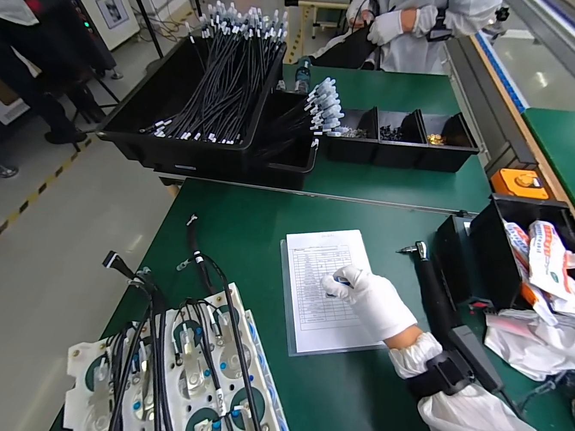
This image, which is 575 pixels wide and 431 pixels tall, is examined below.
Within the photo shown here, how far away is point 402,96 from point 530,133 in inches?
19.53

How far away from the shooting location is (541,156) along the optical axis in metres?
0.56

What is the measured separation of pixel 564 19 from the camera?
3.426 feet

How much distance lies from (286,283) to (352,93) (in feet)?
3.05

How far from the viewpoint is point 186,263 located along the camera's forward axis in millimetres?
441

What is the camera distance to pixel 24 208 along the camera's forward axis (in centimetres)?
193.2

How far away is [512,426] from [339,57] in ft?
3.83

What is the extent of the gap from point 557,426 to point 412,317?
247 millimetres

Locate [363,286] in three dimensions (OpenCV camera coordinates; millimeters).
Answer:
(105, 98, 335)

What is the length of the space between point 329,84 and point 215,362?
0.55 m

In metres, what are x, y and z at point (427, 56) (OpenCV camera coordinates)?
(0.542, -0.617, 0.945)

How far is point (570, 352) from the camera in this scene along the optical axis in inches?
13.18

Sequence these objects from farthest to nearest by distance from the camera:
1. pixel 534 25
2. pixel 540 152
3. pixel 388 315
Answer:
pixel 534 25 → pixel 540 152 → pixel 388 315

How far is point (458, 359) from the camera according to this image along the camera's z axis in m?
0.29

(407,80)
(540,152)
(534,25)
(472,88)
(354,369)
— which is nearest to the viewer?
(354,369)

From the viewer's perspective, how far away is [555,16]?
1093mm

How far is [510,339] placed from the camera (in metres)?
0.38

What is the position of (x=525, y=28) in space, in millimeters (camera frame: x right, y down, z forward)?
(1224, -959, 1249)

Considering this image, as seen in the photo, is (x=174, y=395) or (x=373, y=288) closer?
(x=174, y=395)

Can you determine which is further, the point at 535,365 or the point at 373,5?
the point at 373,5

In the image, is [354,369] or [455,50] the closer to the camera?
[354,369]

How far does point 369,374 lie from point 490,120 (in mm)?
816

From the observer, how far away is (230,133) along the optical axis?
20.66 inches
